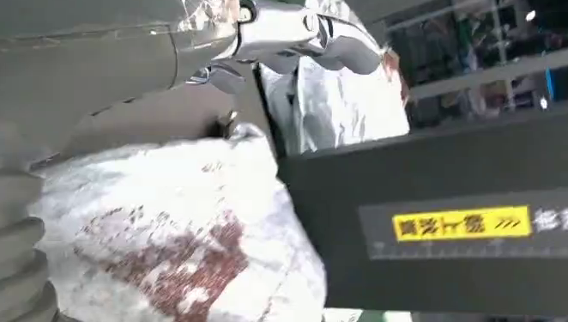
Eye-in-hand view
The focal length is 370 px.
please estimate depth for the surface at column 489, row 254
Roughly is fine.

about 291mm

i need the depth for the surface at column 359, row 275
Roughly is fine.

about 354mm

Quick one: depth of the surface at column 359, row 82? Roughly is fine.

about 507mm

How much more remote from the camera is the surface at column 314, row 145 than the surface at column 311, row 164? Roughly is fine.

about 91mm

